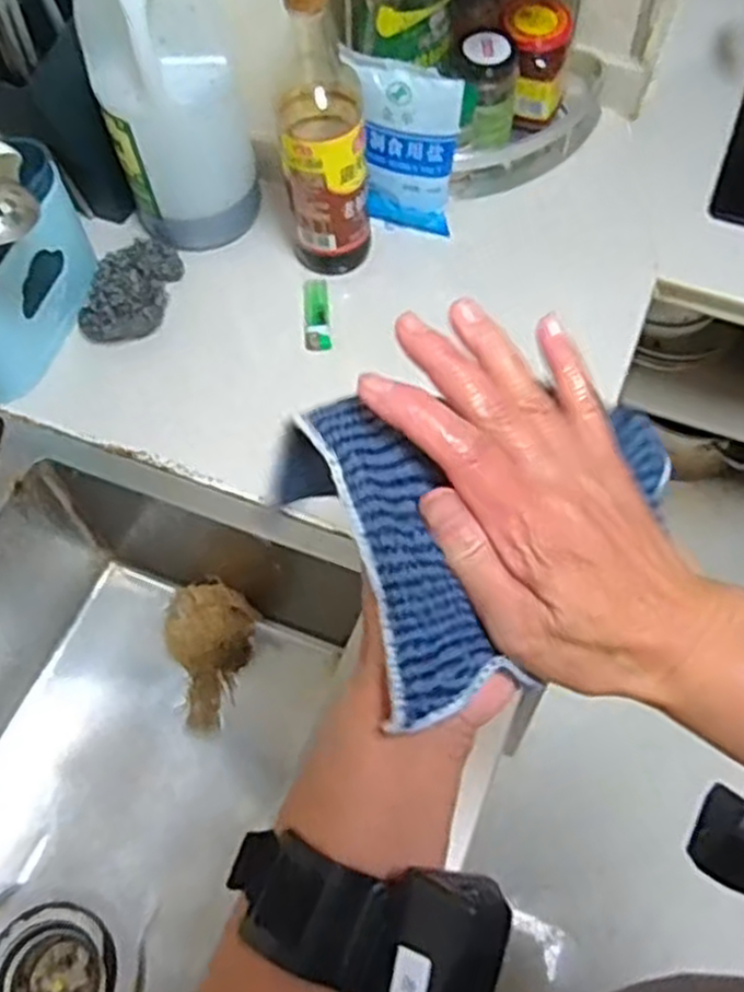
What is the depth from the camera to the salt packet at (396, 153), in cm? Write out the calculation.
Edges: (404, 62), (404, 228)
True size across the view ≈ 15.2 cm
Size in pixels = 228 - 62 = 166 px
Focal length ≈ 860 px
Depth = focal length * true size / size in pixels = 860 * 15.2 / 166 = 78.7 cm
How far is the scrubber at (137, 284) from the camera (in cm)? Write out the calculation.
Edges: (154, 239), (107, 344)
True size across the view ≈ 10.5 cm
Size in pixels = sqrt((154 - 107)^2 + (344 - 239)^2) = 115 px
Depth = focal length * true size / size in pixels = 860 * 10.5 / 115 = 78.5 cm
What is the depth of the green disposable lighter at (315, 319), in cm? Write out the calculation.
Edges: (314, 278), (319, 352)
True size across the view ≈ 6.8 cm
Size in pixels = sqrt((319 - 314)^2 + (352 - 278)^2) = 74 px
Depth = focal length * true size / size in pixels = 860 * 6.8 / 74 = 79.0 cm
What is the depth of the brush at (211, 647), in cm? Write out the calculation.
Edges: (219, 580), (195, 732)
True size across the view ≈ 14.4 cm
Size in pixels = sqrt((219 - 195)^2 + (732 - 580)^2) = 154 px
Depth = focal length * true size / size in pixels = 860 * 14.4 / 154 = 80.4 cm
